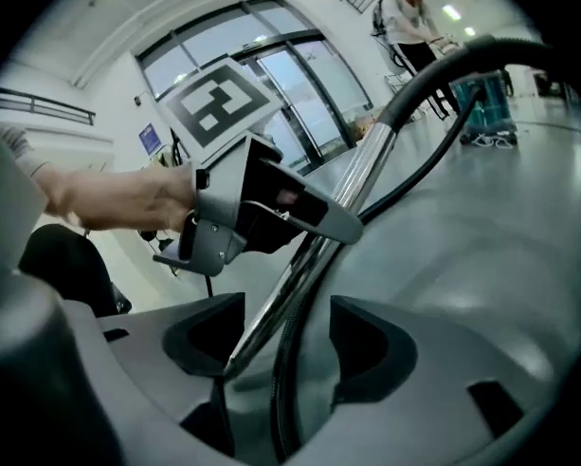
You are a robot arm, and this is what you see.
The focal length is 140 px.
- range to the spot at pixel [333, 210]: 12 cm
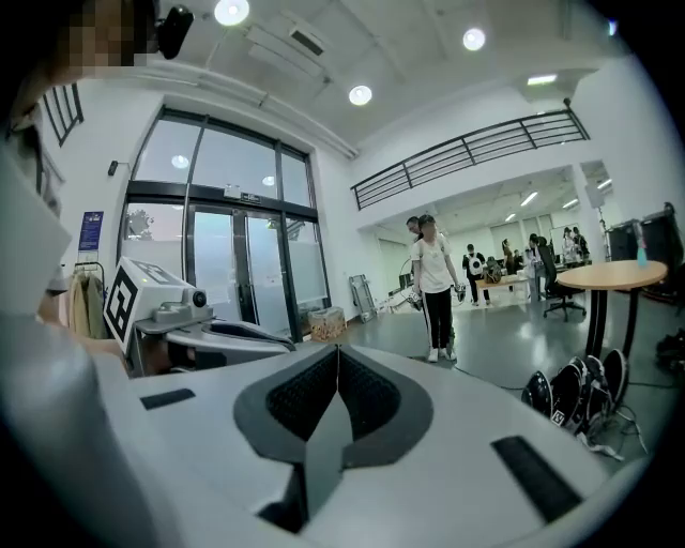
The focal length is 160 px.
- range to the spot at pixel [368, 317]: 382 cm
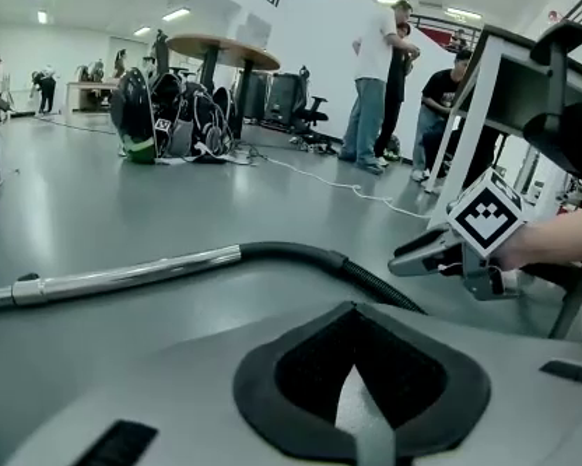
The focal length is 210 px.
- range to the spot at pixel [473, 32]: 229 cm
